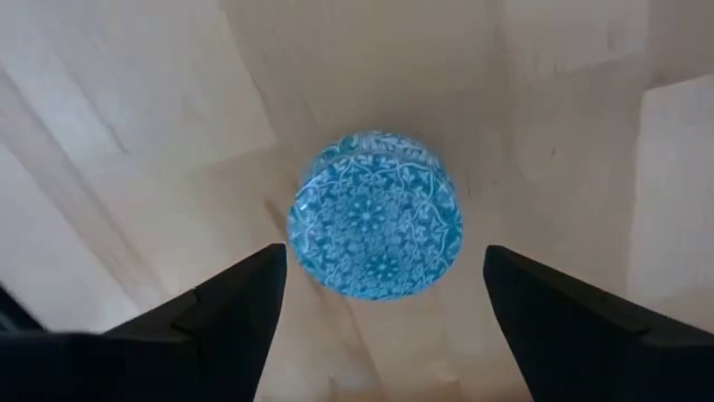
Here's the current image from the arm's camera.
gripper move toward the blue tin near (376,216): Left: 0.4 centimetres; up: 1.0 centimetres; forward: 0.9 centimetres
